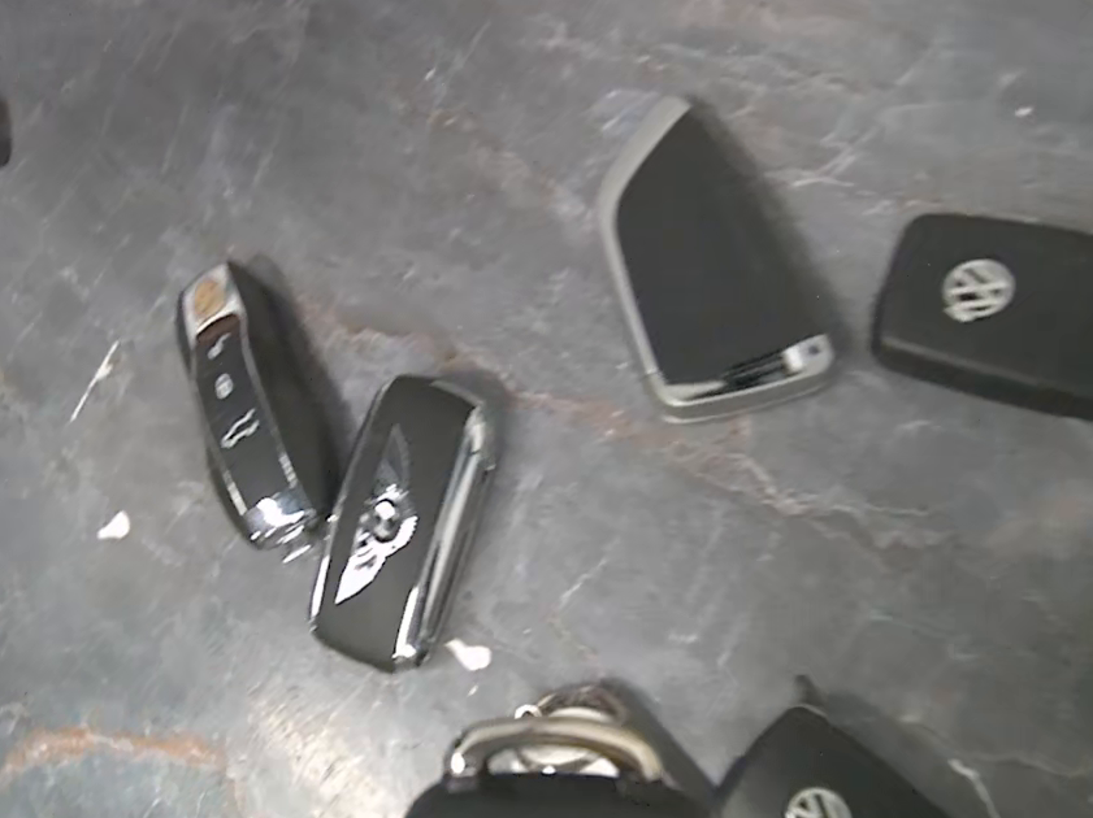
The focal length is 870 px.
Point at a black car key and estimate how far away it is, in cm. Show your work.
Position in the image: (1042, 317)
Edge pixels: (1047, 410), (1082, 233)
Size in the image = √((1082 − 1047)² + (410 − 233)²) = 180 px
True size ≈ 3.5 cm
Distance = focal length × true size / size in the image = 870 × 3.5 / 180 = 16.9 cm
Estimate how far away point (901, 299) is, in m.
0.186
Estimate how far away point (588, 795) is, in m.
0.088
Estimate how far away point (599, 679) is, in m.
0.207
